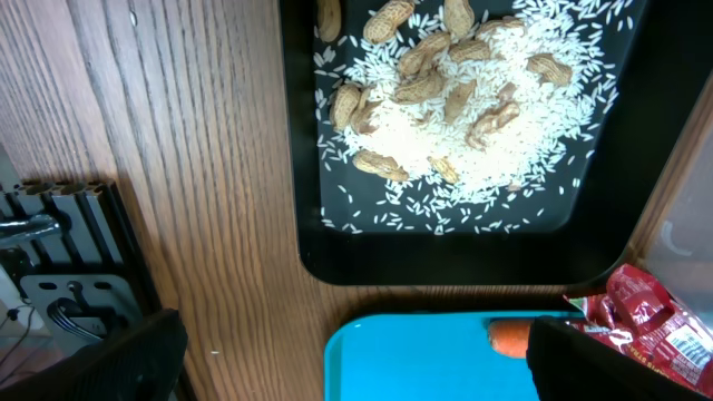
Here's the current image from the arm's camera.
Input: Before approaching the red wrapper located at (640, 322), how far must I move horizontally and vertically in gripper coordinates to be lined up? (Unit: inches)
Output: It's 7.2 in to the right and 3.9 in down in the gripper's frame.
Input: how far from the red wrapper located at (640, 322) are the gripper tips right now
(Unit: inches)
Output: Something like 9.2 in.
